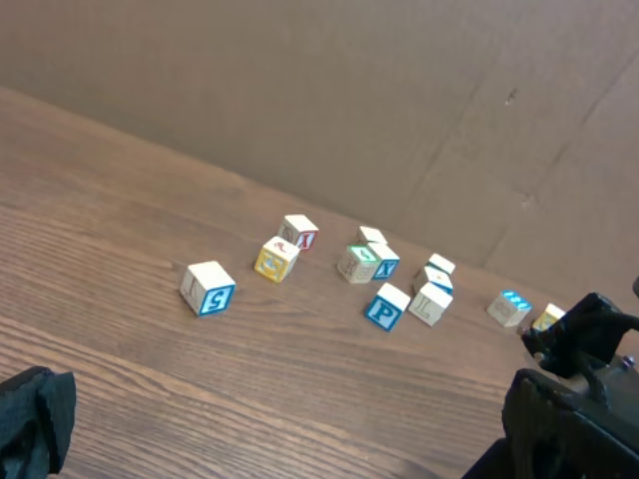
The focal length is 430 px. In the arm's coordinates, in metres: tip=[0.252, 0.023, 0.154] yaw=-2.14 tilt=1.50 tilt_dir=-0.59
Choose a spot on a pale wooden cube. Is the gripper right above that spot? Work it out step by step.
Pale wooden cube: at (208, 286)
Where the gripper would land: below the image
Offset right in the image ≈ -0.004 m
Offset up in the image ≈ 0.211 m
Image right, in the arm's axes = (cos(yaw), sin(yaw)) = (cos(-2.14), sin(-2.14)) = (-0.539, -0.842)
Image up, in the arm's axes = (-sin(yaw), cos(yaw)) = (0.842, -0.539)
Move = offset right × image right + offset up × image up = -0.004 × (-0.539, -0.842) + 0.211 × (0.842, -0.539) = (0.180, -0.110) m
Target = tip + move = (0.252, 0.023) + (0.180, -0.110) = (0.432, -0.087) m
Distance to move = √(0.180² + (-0.110)²) = 0.211 m
Lined up (within 0.02 m)? 0.211 ≥ 0.02, so no
